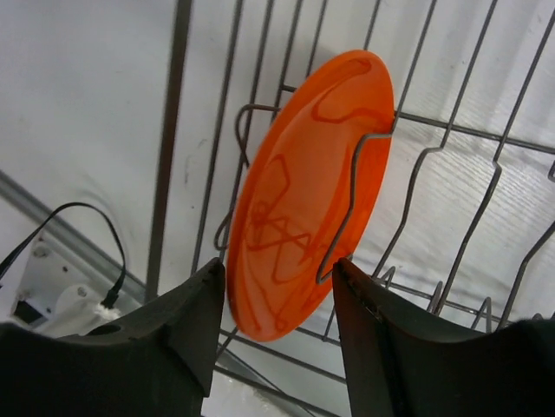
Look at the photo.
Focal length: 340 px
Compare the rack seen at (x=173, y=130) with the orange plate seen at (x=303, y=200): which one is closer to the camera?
The orange plate.

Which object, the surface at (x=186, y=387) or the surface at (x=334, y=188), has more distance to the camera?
The surface at (x=334, y=188).

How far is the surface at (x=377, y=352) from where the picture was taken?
74 mm.

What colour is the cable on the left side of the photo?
The cable is black.

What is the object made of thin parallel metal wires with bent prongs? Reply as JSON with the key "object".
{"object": "dish rack"}

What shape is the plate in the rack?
The plate is round, though it looks oval from this angle.

